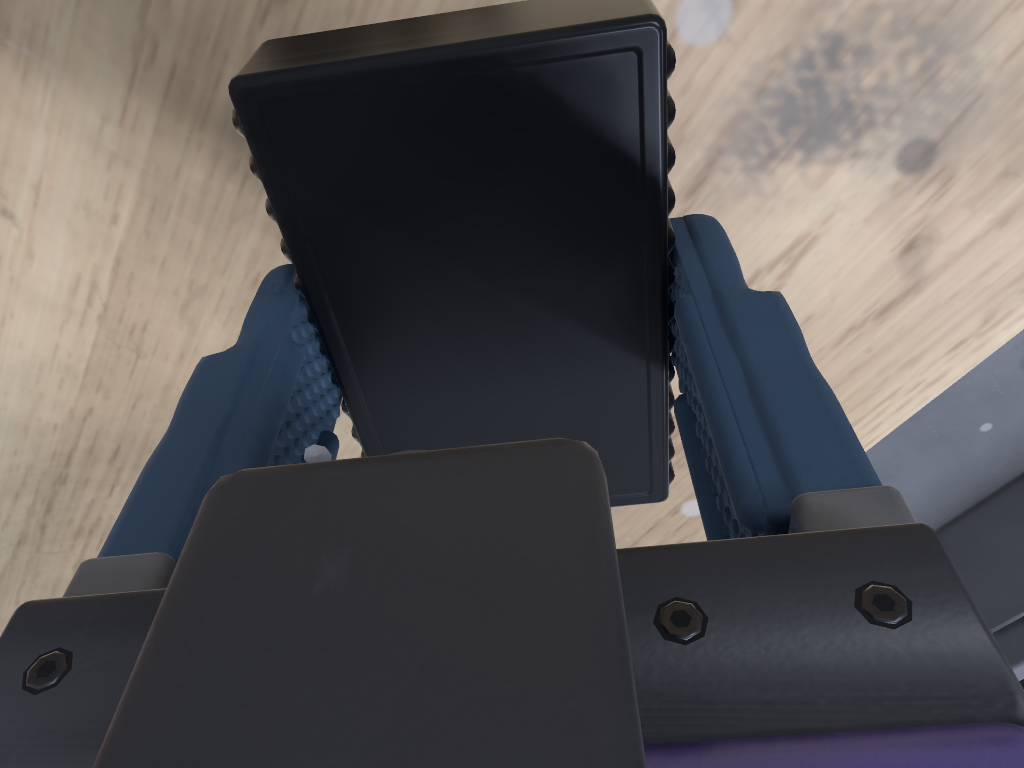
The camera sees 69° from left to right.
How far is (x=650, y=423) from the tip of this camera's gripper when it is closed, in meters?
0.042

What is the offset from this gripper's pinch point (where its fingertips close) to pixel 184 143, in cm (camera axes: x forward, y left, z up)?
(5.8, 9.1, 5.1)

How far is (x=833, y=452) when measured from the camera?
93 mm

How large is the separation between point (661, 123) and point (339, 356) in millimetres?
73

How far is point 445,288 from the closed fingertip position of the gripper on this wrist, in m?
0.022

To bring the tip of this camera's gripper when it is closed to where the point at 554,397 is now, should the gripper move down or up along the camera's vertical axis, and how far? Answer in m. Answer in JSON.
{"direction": "down", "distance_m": 0.021}

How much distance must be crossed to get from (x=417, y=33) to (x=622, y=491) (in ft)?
0.345

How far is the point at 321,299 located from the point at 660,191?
0.064 m

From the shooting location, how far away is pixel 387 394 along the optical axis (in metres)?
0.153

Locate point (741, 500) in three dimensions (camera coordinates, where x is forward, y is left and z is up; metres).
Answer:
(0.091, -0.028, -0.014)

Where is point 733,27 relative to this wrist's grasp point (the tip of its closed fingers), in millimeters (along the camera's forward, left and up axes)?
(37, -61, 75)

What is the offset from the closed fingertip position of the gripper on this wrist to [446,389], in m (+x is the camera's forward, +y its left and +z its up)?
(-0.005, 0.010, -0.019)

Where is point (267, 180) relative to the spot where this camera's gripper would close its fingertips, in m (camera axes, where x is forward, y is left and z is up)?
(-0.035, 0.037, 0.015)

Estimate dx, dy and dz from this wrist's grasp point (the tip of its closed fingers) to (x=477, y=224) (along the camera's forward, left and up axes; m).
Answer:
(-0.029, 0.003, 0.009)

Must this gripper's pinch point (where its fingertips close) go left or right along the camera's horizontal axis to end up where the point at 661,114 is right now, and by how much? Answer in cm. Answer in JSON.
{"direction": "right", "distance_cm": 2.7}

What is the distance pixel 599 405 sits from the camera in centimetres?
15.5

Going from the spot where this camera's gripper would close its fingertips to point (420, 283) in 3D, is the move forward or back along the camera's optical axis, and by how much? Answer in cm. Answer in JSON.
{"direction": "back", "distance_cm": 2.1}

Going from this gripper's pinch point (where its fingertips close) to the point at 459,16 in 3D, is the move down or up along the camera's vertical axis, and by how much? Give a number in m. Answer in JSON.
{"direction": "up", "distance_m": 0.042}

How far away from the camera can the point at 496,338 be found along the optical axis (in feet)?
0.472

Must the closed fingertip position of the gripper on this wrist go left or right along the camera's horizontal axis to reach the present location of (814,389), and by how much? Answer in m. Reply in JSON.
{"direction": "right", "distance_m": 0.045}
